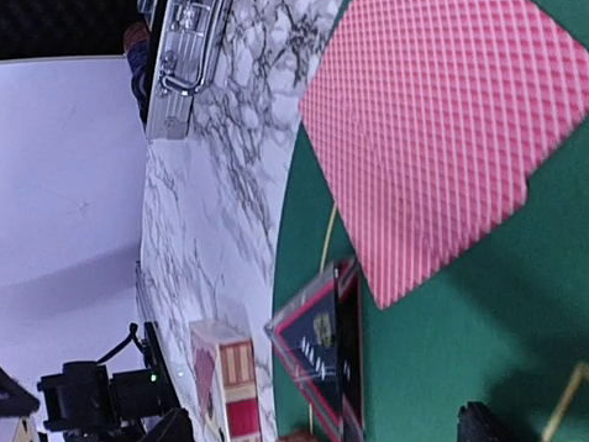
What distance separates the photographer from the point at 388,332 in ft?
0.41

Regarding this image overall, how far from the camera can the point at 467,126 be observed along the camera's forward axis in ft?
0.32

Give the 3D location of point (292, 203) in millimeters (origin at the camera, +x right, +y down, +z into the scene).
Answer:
(-1, -7, 177)

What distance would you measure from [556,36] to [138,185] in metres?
0.59

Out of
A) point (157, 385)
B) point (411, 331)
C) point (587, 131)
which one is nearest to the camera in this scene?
point (587, 131)

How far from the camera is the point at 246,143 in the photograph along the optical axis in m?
0.22

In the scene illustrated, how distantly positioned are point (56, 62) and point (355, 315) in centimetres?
49.1

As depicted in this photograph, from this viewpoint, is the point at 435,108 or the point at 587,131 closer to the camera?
the point at 587,131

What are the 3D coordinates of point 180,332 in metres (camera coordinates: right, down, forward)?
(-0.109, 0.107, 0.390)

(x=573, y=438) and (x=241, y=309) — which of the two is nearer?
(x=573, y=438)

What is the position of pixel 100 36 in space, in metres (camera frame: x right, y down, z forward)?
(-0.225, -0.209, 0.424)

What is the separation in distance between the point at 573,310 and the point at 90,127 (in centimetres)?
56.2

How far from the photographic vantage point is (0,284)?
56.1 cm

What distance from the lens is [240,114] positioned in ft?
0.76

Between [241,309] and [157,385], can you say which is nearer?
[241,309]

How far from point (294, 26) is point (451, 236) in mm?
121

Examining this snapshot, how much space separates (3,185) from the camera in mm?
487

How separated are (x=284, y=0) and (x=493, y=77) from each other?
0.13 meters

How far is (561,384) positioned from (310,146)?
119mm

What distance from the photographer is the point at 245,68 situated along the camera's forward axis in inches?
8.78

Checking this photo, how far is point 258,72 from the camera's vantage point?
0.21 meters

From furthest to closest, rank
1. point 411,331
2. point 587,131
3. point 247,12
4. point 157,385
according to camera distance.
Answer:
point 157,385 → point 247,12 → point 411,331 → point 587,131

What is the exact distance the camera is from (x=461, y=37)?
95 millimetres
